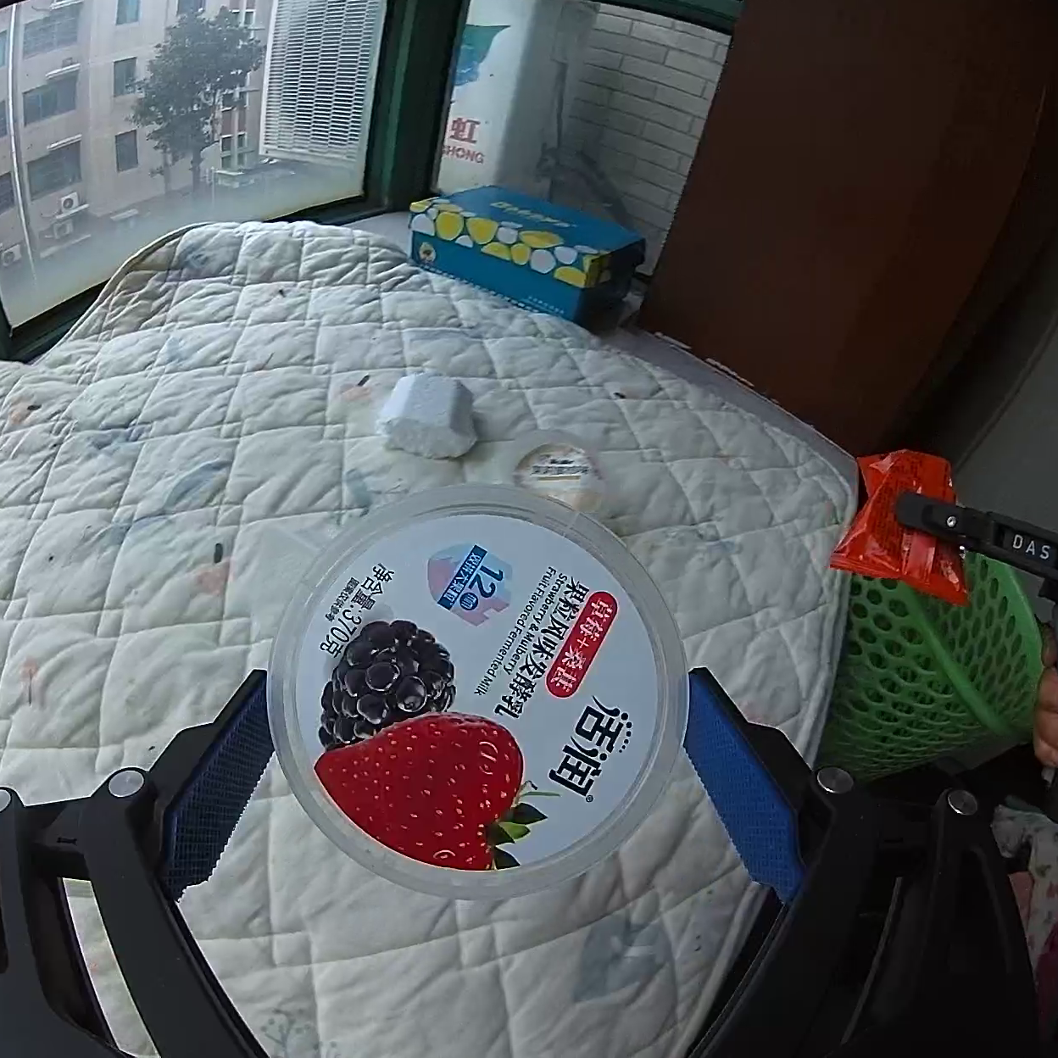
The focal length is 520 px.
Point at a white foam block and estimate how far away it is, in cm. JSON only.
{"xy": [427, 413], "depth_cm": 32.4}
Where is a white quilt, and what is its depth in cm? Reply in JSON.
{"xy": [64, 577], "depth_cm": 23.8}
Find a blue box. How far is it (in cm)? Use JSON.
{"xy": [569, 264], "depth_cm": 43.8}
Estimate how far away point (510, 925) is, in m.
0.174
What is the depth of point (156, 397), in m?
0.344
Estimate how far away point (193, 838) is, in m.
0.066
